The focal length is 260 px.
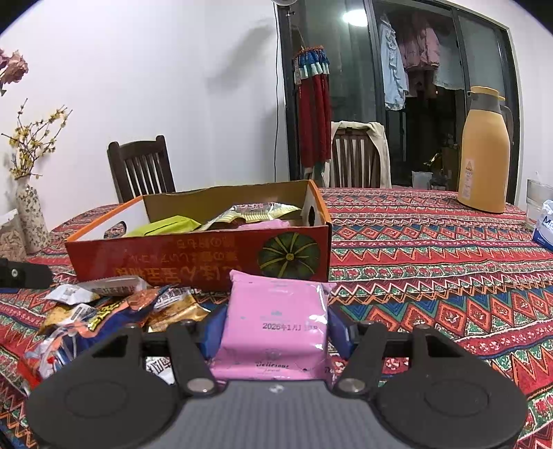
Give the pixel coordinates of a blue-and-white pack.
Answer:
[546, 225]

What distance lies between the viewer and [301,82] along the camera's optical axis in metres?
1.303

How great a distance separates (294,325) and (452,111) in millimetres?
4327

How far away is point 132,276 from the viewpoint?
21.0 cm

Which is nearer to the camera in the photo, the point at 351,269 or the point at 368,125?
the point at 351,269

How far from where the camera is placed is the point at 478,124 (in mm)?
411

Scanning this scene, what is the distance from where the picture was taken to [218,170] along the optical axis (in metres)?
1.927

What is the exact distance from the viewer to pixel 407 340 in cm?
8.0

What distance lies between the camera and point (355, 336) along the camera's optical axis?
90 mm

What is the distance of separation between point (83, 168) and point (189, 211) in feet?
2.003

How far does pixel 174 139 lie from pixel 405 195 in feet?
4.227

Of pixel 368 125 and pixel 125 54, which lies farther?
pixel 368 125

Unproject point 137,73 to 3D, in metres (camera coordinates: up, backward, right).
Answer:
(0.837, -0.869, -0.667)

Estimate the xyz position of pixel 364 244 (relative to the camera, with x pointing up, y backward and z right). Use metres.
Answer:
(0.007, -0.350, 0.123)

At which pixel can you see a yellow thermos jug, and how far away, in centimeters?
(484, 155), 42.5 centimeters

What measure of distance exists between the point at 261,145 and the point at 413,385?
2.006 m

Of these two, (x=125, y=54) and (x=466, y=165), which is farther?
(x=125, y=54)

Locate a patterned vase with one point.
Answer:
(31,218)

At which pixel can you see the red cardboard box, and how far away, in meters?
(200, 256), 0.244 meters

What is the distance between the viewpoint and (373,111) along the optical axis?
1768 mm

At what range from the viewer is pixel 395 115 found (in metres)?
2.789
